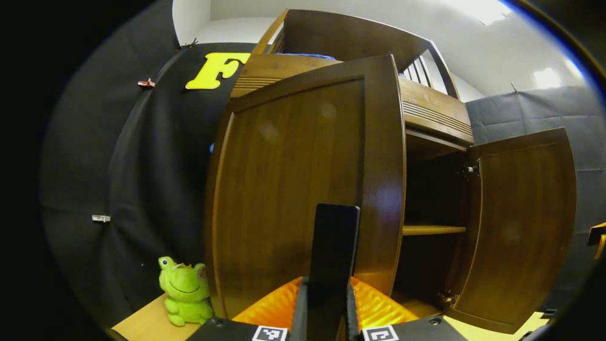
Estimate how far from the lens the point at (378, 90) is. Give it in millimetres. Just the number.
150
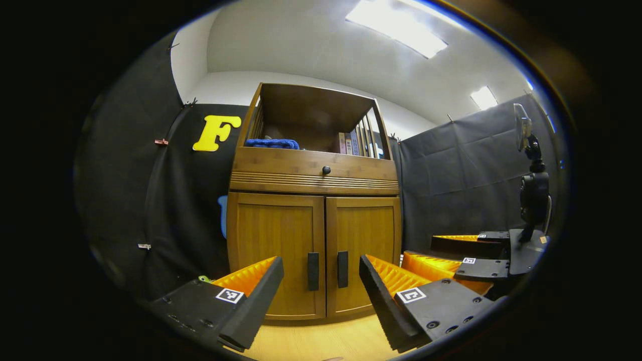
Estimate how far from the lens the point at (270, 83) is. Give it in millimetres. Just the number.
618
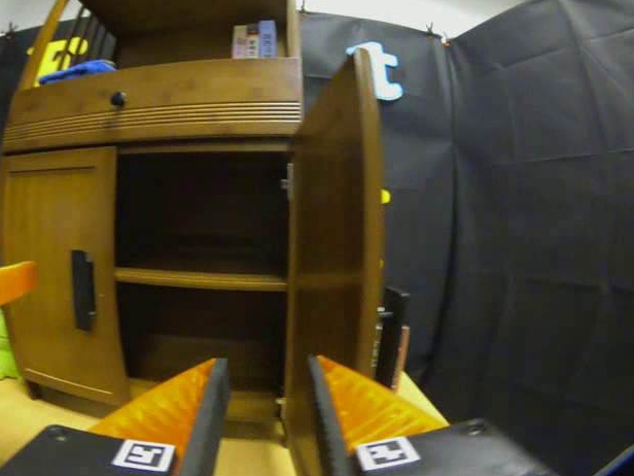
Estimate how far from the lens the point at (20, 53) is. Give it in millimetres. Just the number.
669
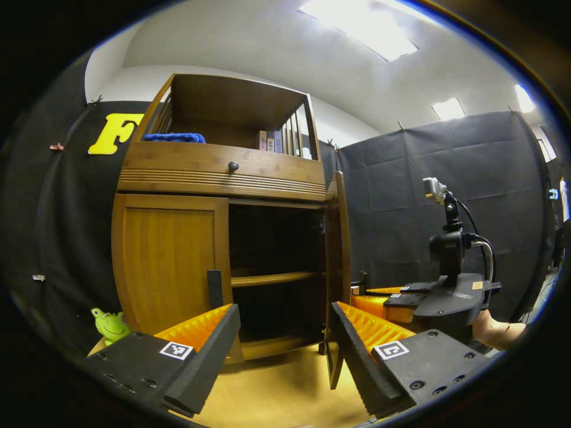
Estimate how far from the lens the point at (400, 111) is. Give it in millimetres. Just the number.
2174
